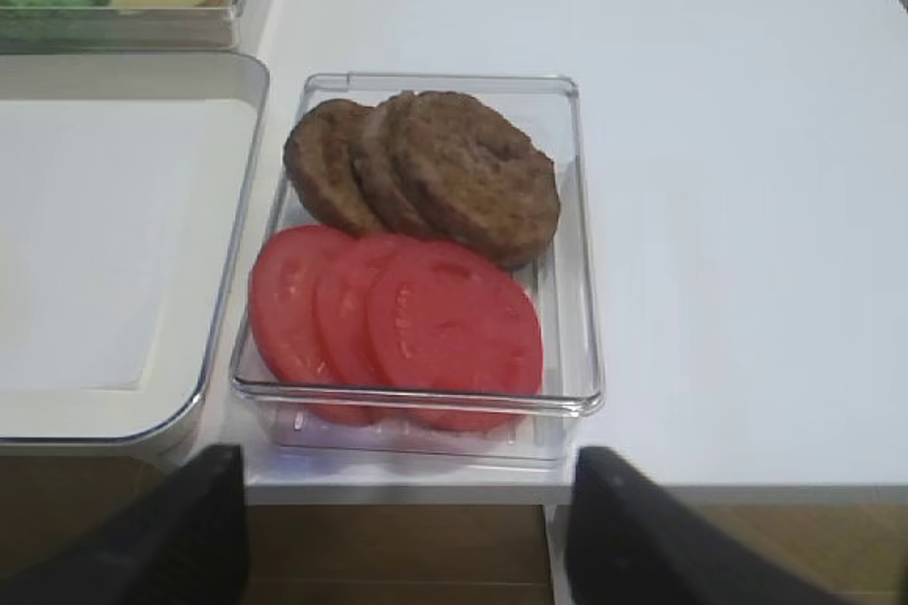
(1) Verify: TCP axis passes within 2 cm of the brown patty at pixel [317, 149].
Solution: no
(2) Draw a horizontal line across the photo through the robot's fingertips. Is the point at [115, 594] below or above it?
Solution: below
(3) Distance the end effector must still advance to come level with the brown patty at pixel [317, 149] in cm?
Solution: about 23.7 cm
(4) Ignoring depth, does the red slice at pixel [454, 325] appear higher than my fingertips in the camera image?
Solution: yes
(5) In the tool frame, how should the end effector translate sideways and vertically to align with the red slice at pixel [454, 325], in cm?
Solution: 1.9 cm right and 3.9 cm down
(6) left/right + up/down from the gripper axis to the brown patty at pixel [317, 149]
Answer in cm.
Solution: 3.9 cm left and 2.4 cm up
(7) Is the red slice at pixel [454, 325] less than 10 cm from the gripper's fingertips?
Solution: no
